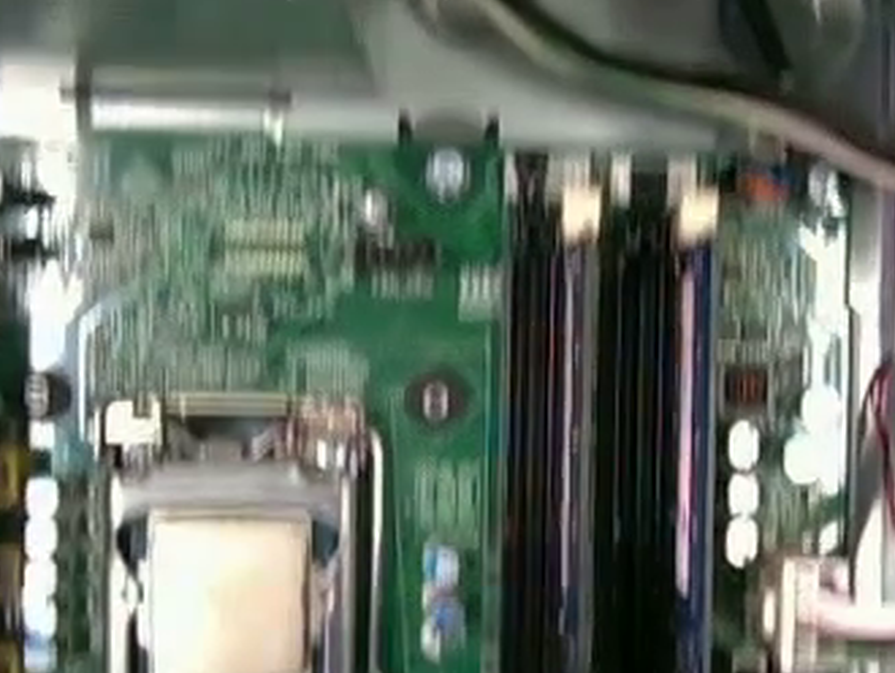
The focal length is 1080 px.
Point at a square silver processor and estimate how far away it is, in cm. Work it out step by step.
Location: (226, 576)
Edges: (145, 605), (310, 605)
Apparent size = 310 - 145 = 165 px
Real size: about 3.0 cm
Depth = focal length * real size / apparent size = 1080 * 3.0 / 165 = 19.6 cm
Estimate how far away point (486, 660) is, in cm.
20.8
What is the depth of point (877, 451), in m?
0.222
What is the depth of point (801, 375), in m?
0.210
